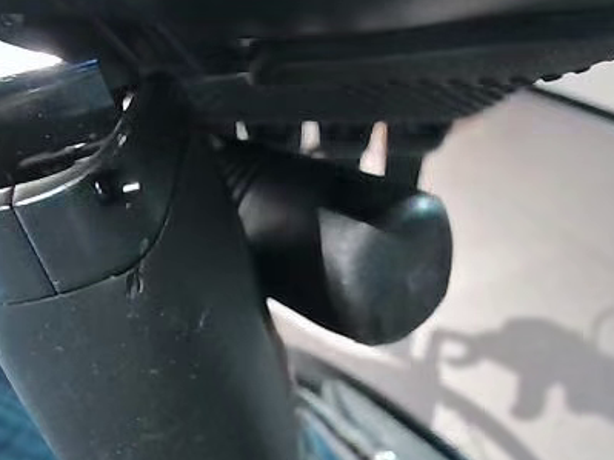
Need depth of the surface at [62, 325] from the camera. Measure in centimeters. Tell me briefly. From where the picture was taken, the surface at [62, 325] is about 5.8 cm away.
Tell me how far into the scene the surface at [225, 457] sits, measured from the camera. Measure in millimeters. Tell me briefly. From the viewpoint of this photo, the surface at [225, 457] is 71 mm away.
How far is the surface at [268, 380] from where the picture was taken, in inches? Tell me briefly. The surface at [268, 380] is at a depth of 2.9 in.
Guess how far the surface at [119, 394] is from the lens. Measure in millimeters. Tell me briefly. Seen from the camera, the surface at [119, 394] lies at a depth of 63 mm.
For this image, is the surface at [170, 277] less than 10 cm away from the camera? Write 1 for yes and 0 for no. 1
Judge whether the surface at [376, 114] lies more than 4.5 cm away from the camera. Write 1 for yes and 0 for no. 1
